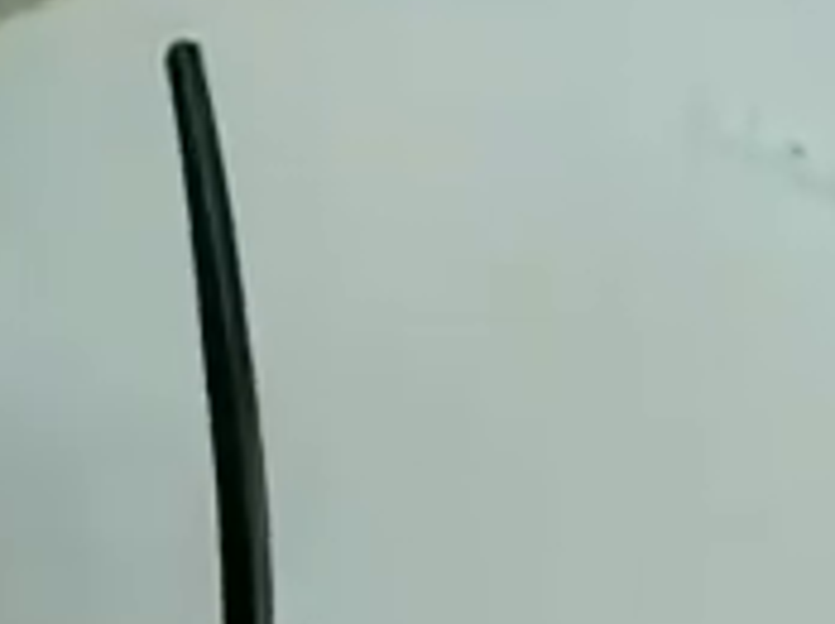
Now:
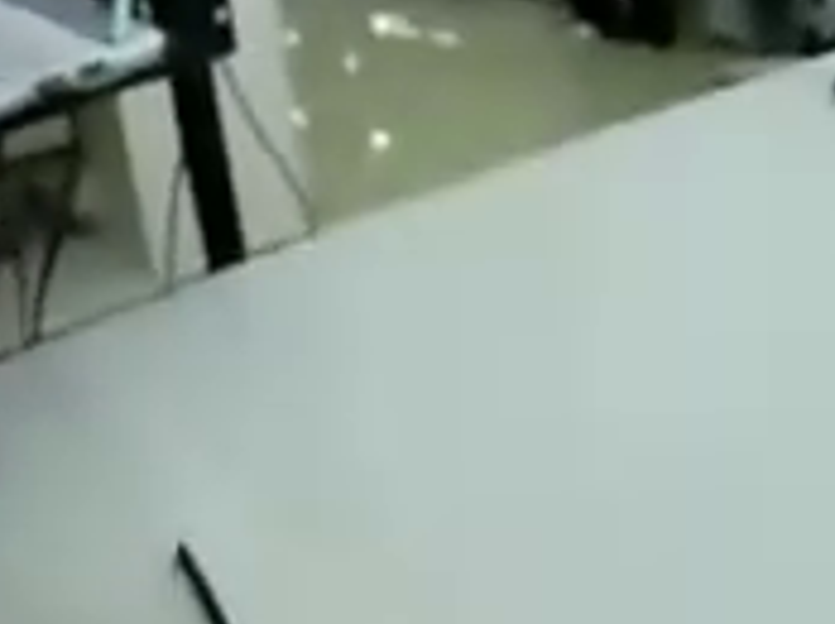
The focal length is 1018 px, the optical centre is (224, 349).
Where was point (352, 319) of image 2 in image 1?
[11, 93]
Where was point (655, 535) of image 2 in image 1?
[275, 213]
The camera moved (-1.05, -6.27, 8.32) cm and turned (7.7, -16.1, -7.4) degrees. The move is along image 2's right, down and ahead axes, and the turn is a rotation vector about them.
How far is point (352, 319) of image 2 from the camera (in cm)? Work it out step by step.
Same point in image 1: (11, 93)
Lens distortion: too large to triangulate
Estimated depth ≈ 55.6 cm
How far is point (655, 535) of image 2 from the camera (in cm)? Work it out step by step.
Same point in image 1: (275, 213)
Lens distortion: too large to triangulate
Estimated depth ≈ 37.6 cm
